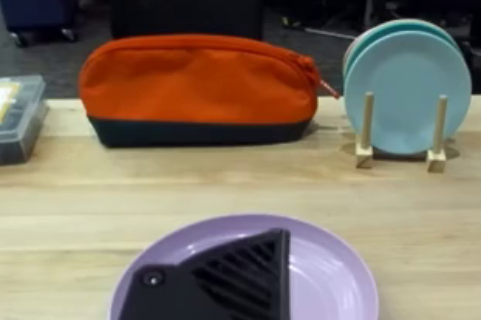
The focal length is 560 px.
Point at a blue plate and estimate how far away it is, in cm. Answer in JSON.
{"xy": [412, 68], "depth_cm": 51.1}
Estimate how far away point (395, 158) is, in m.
0.560
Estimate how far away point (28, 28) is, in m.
3.506
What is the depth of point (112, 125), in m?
0.569
